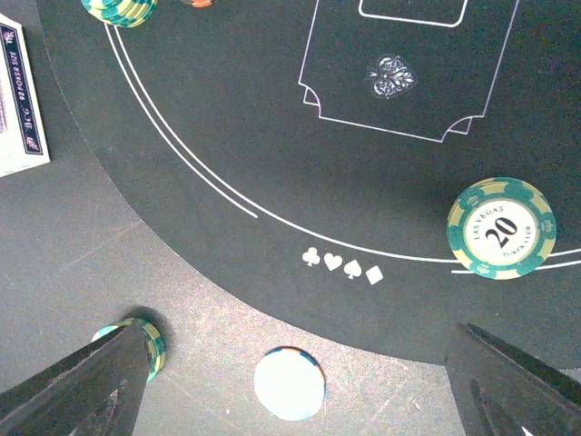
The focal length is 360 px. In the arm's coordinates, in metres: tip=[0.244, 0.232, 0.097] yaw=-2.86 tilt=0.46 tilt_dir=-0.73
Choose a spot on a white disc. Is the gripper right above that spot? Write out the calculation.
White disc: pixel (289, 381)
Spot straight below the gripper: (340, 273)
Gap right in the image ~ -0.027 m
Gap up in the image ~ -0.061 m
Image right, in the arm's axes = (cos(yaw), sin(yaw)) = (cos(-2.86), sin(-2.86)) = (-0.961, -0.278)
Image up, in the arm's axes = (-sin(yaw), cos(yaw)) = (0.278, -0.961)
Move = gap right * image right + gap up * image up = -0.027 * (-0.961, -0.278) + (-0.061) * (0.278, -0.961) = (0.009, 0.066) m
Goal = tip + move = (0.244, 0.232) + (0.009, 0.066) = (0.253, 0.298) m
Length of the move = sqrt(0.009**2 + 0.066**2) = 0.067 m
Lined up (within 0.02 m)? 0.067 >= 0.02, so no
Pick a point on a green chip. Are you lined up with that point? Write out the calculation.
Green chip: pixel (501, 220)
Spot straight below the gripper: (340, 273)
Gap right in the image ~ 0.068 m
Gap up in the image ~ 0.029 m
Image right, in the arm's axes = (cos(yaw), sin(yaw)) = (cos(-2.86), sin(-2.86)) = (-0.961, -0.278)
Image up, in the arm's axes = (-sin(yaw), cos(yaw)) = (0.278, -0.961)
Move = gap right * image right + gap up * image up = 0.068 * (-0.961, -0.278) + 0.029 * (0.278, -0.961) = (-0.057, -0.047) m
Goal = tip + move = (0.244, 0.232) + (-0.057, -0.047) = (0.187, 0.185) m
Length of the move = sqrt((-0.057)**2 + (-0.047)**2) = 0.074 m
Lined up (within 0.02 m)? 0.074 >= 0.02, so no
